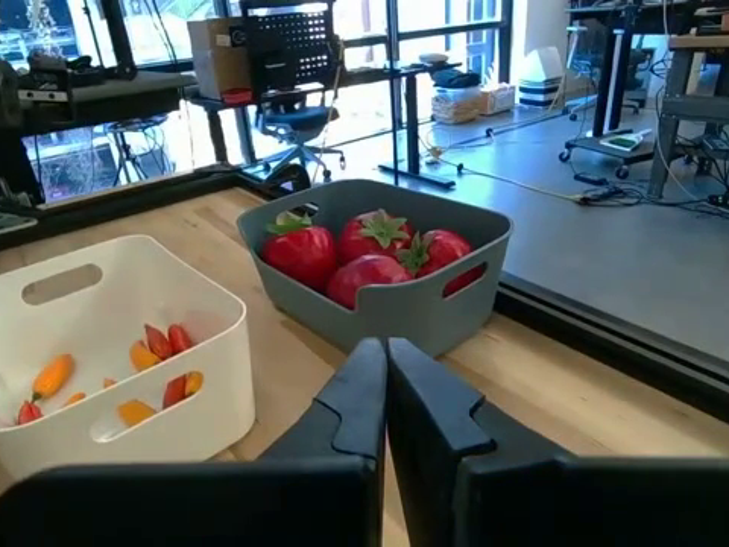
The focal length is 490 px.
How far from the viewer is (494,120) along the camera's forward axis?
16.247 ft

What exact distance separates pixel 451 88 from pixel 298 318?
15.434ft

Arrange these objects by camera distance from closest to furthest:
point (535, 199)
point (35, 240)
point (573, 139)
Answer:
point (35, 240)
point (535, 199)
point (573, 139)

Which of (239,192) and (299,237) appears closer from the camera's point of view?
(299,237)

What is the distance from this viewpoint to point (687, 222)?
266.2cm

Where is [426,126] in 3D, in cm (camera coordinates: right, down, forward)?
(60.7, -146.0, 494.0)

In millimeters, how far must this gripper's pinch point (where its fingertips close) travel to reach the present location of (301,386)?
243

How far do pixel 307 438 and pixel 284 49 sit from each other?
254.4 centimetres

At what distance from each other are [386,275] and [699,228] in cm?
283.8

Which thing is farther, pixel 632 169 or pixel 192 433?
pixel 632 169

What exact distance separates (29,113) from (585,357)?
564mm

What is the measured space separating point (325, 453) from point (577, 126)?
16.778 ft

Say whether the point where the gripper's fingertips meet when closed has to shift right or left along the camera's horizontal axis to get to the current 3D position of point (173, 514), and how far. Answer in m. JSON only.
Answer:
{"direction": "left", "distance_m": 0.019}

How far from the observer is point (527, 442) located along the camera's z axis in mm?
63

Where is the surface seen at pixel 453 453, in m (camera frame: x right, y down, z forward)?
(0.011, 0.023, 0.062)

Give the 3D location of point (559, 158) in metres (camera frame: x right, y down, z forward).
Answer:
(1.480, -0.873, 3.803)

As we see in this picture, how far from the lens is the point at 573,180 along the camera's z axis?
335.4cm

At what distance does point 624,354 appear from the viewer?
33.0cm

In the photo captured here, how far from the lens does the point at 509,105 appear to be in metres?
5.086

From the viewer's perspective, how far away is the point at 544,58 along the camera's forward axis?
15.986 ft

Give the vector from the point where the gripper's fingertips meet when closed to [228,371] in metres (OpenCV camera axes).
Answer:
(-0.081, 0.035, 0.158)

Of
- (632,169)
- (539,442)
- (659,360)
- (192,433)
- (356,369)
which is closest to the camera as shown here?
(539,442)

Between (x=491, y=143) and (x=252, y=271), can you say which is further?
(x=491, y=143)

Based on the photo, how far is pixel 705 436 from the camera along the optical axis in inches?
11.01

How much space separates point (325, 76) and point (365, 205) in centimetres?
223.5

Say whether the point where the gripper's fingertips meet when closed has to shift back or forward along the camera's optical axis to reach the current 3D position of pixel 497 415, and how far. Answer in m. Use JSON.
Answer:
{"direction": "back", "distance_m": 0.039}

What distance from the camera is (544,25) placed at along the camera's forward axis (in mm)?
4786
